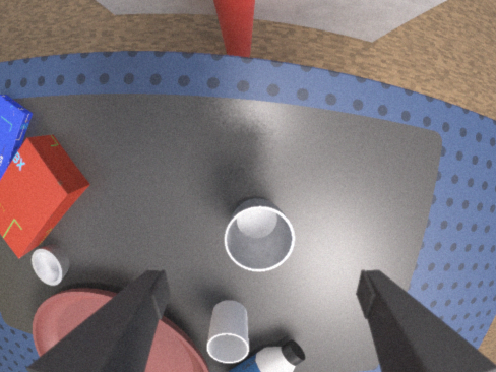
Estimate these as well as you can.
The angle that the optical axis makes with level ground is 78 deg.
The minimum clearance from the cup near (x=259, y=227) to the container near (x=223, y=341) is 7.4cm.
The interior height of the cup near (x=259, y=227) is 5.4cm.
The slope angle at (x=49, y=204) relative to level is 1 deg.
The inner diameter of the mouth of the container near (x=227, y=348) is 3.9cm.
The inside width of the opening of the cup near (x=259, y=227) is 5.3cm.
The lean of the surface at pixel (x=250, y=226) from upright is 90 deg.
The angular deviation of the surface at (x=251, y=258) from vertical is 4 deg.
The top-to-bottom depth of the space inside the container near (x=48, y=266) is 2.0cm.
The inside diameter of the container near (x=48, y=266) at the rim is 3.8cm.
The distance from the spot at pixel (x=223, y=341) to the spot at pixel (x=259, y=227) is 13.6cm.
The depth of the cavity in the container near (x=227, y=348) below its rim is 5.5cm.
